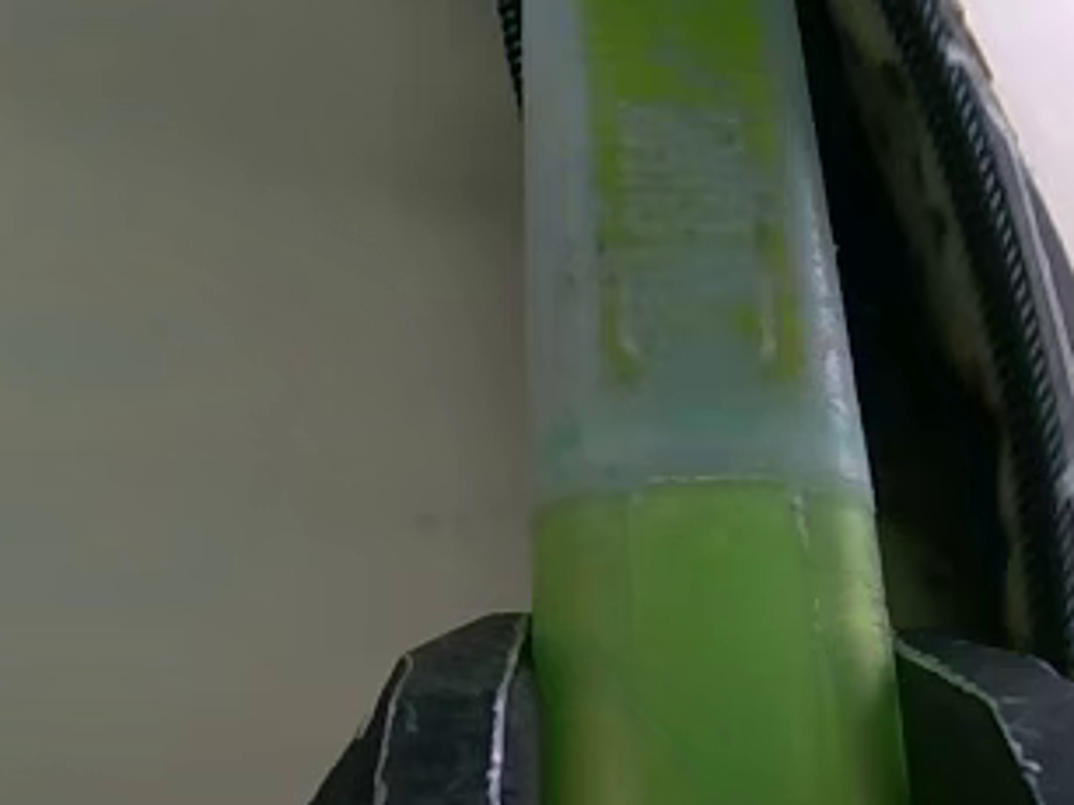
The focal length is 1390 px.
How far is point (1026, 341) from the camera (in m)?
0.125
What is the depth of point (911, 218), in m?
0.133
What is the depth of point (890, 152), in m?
0.132
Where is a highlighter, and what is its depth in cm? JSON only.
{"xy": [708, 411], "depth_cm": 9.9}
